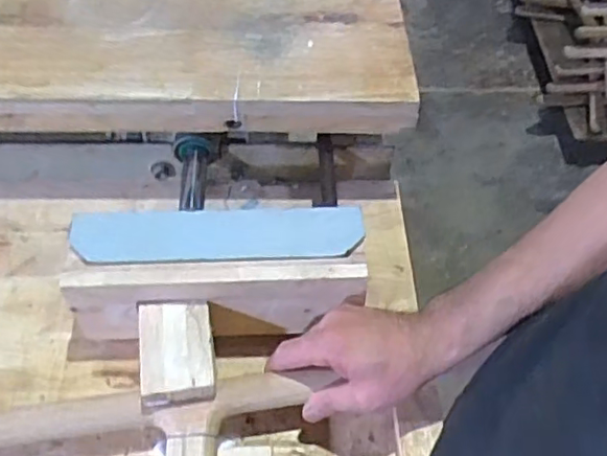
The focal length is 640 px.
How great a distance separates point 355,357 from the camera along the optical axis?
491mm

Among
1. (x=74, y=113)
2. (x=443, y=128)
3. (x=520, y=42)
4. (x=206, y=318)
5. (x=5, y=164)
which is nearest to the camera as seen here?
(x=206, y=318)

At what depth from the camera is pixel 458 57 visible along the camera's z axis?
2040mm

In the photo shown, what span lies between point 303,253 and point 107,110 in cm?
24.7

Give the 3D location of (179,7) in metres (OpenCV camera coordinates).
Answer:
(-0.137, -0.243, 0.705)

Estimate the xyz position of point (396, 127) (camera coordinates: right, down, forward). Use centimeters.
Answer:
(9.3, -10.1, 64.1)

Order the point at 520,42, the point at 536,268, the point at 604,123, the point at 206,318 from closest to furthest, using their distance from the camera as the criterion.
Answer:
the point at 536,268, the point at 206,318, the point at 604,123, the point at 520,42

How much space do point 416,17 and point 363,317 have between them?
73.92 inches

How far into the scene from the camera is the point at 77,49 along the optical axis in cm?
65.6

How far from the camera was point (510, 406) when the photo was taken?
32.6 cm

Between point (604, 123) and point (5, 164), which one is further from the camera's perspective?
point (604, 123)

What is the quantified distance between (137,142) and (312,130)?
0.634 feet

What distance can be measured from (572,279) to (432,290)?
3.975 ft

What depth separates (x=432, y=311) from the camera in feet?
1.681

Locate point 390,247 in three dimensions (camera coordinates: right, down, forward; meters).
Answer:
(0.093, 0.021, 0.686)

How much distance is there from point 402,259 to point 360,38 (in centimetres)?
23.8

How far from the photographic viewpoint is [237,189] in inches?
28.79

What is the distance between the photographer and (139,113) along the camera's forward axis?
62.4 cm

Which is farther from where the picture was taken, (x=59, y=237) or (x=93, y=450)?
(x=59, y=237)

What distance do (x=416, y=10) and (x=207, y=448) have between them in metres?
1.986

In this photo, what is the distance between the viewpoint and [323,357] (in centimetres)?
49.9

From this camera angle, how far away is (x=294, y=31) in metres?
0.676

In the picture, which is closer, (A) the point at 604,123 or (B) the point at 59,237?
(B) the point at 59,237
